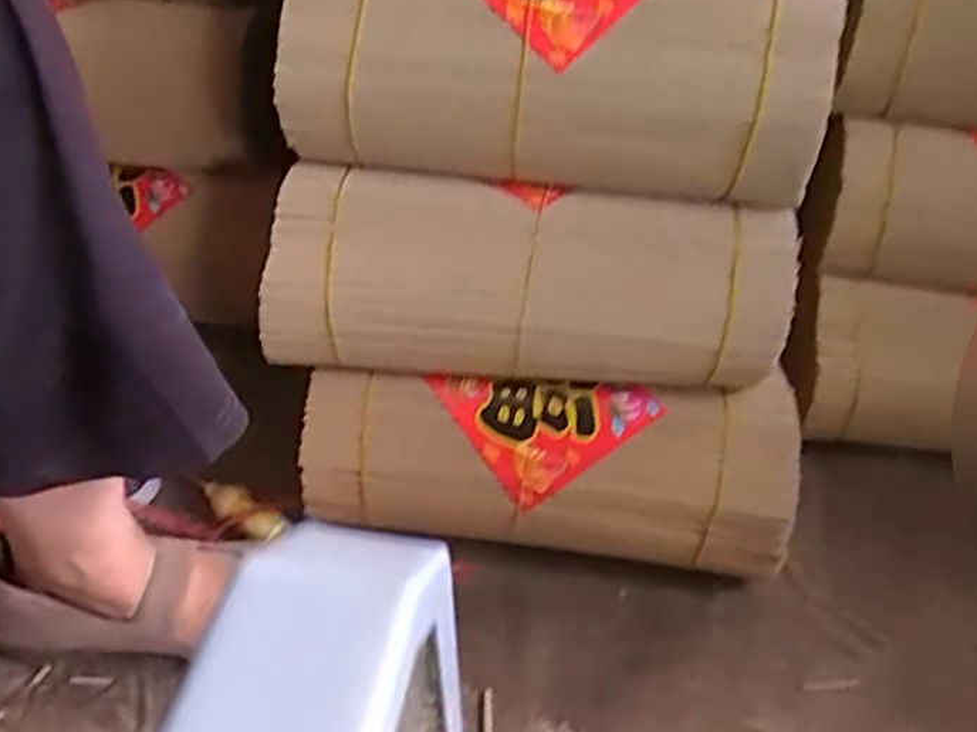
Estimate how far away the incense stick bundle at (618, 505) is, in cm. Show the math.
Edges: (299, 475), (800, 475)
Real size ≈ 33.2 cm
Size in the image = 800 - 299 = 501 px
Focal length ≈ 800 px
Distance = focal length · real size / size in the image = 800 · 33.2 / 501 = 53.0 cm
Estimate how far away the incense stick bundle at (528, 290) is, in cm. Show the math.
Edges: (267, 260), (792, 311)
Real size ≈ 33.3 cm
Size in the image = √((792 - 267)² + (311 - 260)²) = 527 px
Distance = focal length · real size / size in the image = 800 · 33.3 / 527 = 50.6 cm
